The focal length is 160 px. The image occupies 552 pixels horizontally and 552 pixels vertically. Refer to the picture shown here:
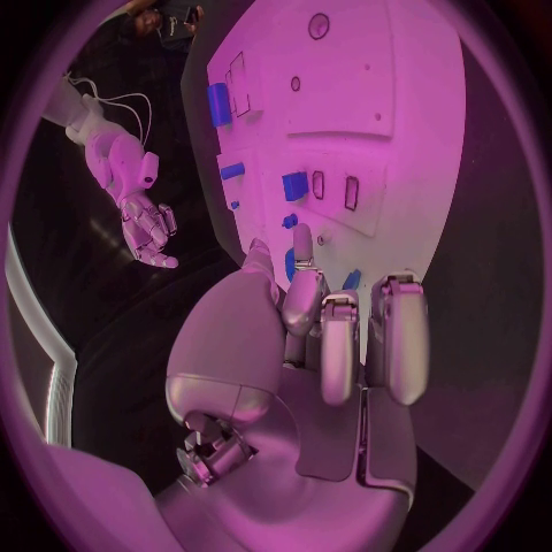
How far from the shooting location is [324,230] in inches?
6.66

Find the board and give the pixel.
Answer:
(345, 104)

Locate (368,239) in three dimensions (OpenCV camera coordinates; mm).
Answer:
(85, -29, 131)

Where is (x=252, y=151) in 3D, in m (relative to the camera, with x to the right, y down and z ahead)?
(-0.038, -0.147, 0.196)

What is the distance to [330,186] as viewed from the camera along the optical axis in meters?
0.132

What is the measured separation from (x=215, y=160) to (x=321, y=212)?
1.023 feet

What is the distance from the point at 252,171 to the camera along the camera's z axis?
0.695 ft

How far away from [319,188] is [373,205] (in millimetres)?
55

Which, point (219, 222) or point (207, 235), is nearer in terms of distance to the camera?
point (219, 222)

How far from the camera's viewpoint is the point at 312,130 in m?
0.118

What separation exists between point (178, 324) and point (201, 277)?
0.285 meters

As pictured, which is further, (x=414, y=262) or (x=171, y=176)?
(x=171, y=176)

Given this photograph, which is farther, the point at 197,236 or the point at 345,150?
the point at 197,236

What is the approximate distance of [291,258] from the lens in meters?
0.221

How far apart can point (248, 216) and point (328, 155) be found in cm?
18.7

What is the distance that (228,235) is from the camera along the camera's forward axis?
44.8 cm

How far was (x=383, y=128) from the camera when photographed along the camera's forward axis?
75 millimetres

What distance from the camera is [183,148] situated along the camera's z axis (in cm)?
67.0
